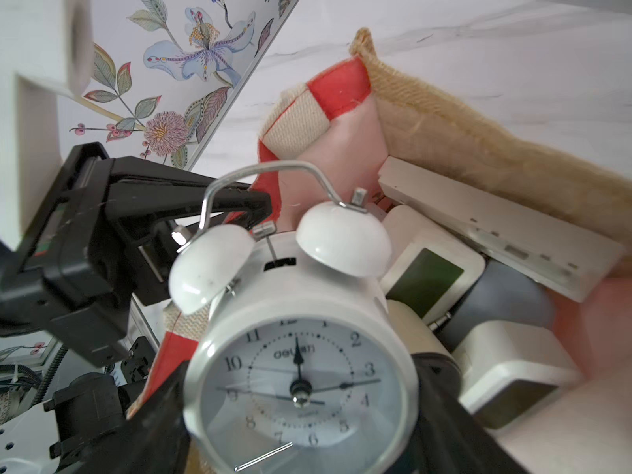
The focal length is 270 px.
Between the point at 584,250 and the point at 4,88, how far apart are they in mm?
252

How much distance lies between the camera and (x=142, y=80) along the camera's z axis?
45.3 cm

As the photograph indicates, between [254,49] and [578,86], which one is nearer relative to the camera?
[578,86]

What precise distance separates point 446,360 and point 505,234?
83 mm

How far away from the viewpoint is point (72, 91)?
0.076m

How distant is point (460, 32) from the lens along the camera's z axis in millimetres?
359

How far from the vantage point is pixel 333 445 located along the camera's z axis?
0.308 ft

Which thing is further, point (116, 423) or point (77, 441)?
point (116, 423)

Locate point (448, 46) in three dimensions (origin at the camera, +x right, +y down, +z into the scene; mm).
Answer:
(179, -241, 362)

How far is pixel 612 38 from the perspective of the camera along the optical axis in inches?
11.76

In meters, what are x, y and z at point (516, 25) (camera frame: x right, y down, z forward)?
(0.248, -0.245, 0.336)

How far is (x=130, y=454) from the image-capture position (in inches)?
2.48

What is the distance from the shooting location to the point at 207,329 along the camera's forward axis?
8.0cm

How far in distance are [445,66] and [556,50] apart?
0.113 metres

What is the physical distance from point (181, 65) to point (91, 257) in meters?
0.541

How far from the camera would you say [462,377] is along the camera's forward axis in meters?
0.174

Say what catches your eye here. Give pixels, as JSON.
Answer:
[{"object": "white twin-bell alarm clock", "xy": [298, 328]}]

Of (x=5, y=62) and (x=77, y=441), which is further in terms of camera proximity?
(x=77, y=441)
